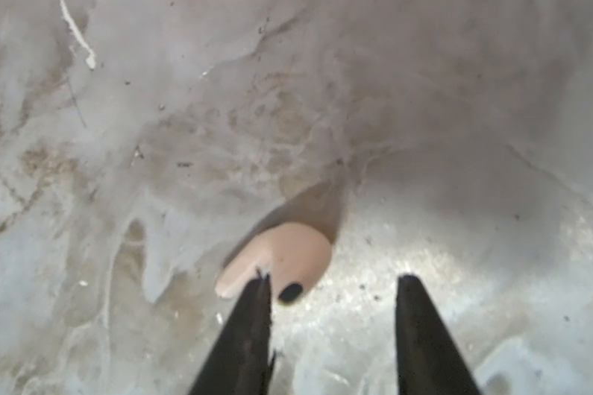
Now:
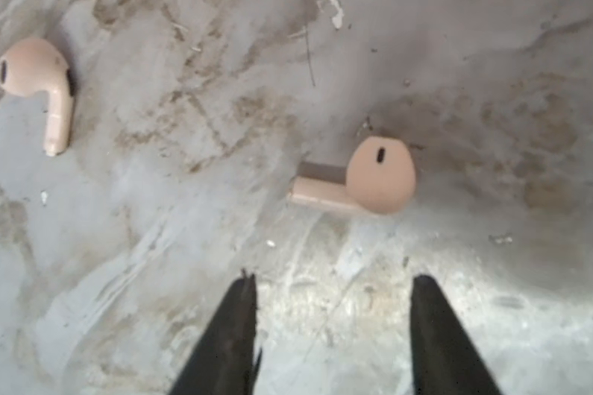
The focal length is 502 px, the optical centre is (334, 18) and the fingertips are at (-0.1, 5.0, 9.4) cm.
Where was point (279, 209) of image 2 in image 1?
[83, 249]
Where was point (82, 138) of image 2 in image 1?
out of view
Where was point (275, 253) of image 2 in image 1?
[89, 291]
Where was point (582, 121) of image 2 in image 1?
[311, 110]
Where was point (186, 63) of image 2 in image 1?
out of view
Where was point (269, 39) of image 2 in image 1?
[37, 91]
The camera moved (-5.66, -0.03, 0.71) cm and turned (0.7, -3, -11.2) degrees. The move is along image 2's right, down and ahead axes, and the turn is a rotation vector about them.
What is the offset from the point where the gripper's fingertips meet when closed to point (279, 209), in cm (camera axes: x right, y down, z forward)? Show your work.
Same point in image 1: (83, 249)
Lens distortion: small
With the camera's turn undone = (83, 249) rotated by (-0.7, 3, 11.2) degrees = (74, 201)
Shift in x = 74 − 279 = -205 px
Pixels from centre = 74 − 334 = -260 px
Depth = (focal length × move right − pixels from centre × move ahead) / shift = (502 × (-5.66) − (-260) × 0.71) / (-205) = (-2841.32 − (-184.6)) / (-205) = -2656.72 / (-205) = 13.0 cm
Right of the camera ≈ -1.4 cm
Down from the camera ≈ 4.6 cm
From the fingertips = (right, down, depth) − fingertips = (-1.4, 4.6, 13.0) − (-0.1, 5.0, 9.4) = (-1.3, -0.4, 3.6) cm
Is that point where the fingertips would close? no
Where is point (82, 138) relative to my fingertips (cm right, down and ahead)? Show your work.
Same point in image 1: out of view, so can't triangulate
Estimated depth ≈ 14.9 cm
Right of the camera ≈ -7.5 cm
Down from the camera ≈ 3.3 cm
From the fingertips = (right, down, depth) − fingertips = (-7.5, 3.3, 14.9) − (-0.1, 5.0, 9.4) = (-7.4, -1.7, 5.5) cm
Is that point where the fingertips would close? no
